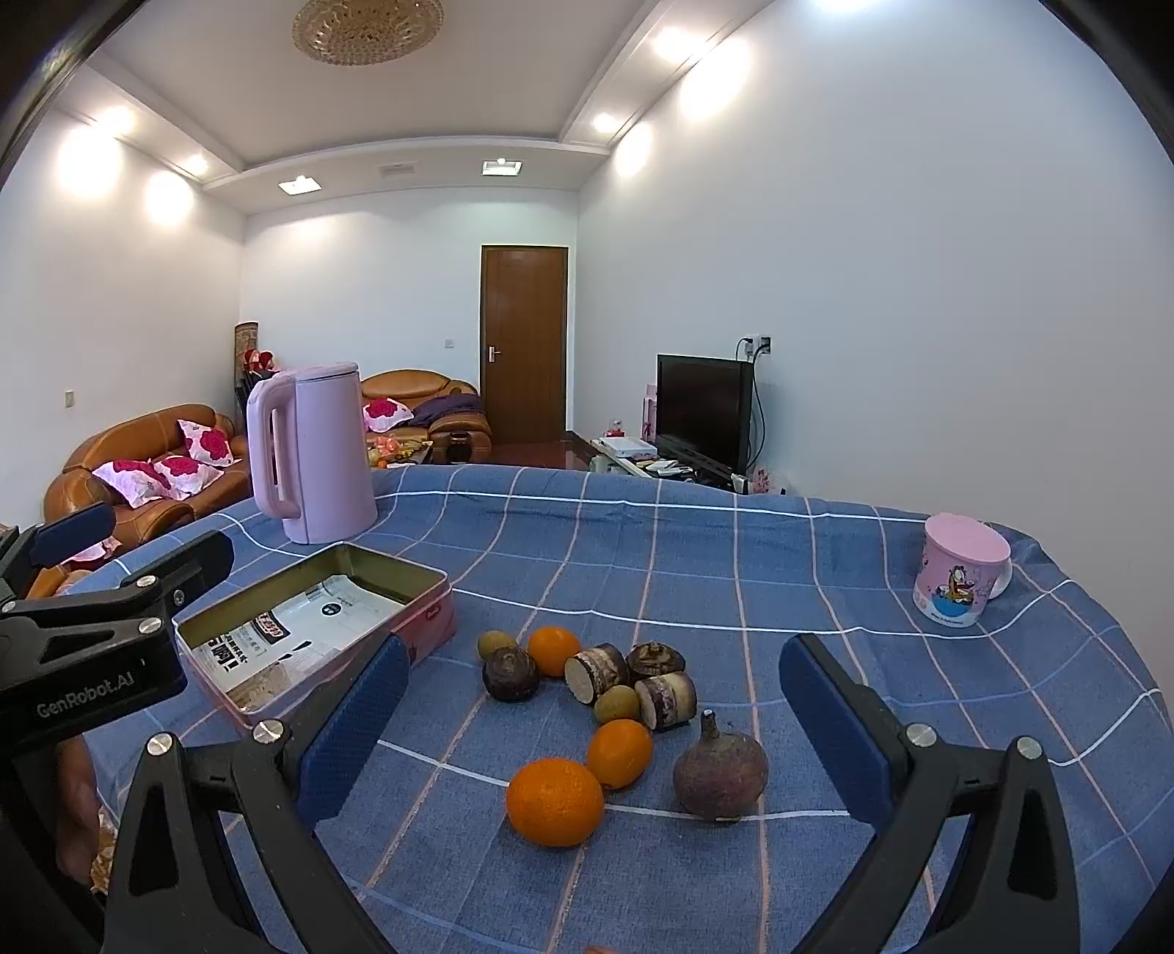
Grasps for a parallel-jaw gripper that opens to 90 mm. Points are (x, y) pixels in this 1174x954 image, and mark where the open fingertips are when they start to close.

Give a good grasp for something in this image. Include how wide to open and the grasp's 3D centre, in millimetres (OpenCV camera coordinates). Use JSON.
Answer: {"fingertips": [[517, 762], [603, 867]], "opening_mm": 78, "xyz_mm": [-18, 149, 182]}

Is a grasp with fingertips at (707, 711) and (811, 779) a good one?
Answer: No

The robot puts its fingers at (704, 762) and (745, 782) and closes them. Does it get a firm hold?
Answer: No

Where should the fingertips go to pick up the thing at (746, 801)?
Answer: [[649, 796], [784, 754]]

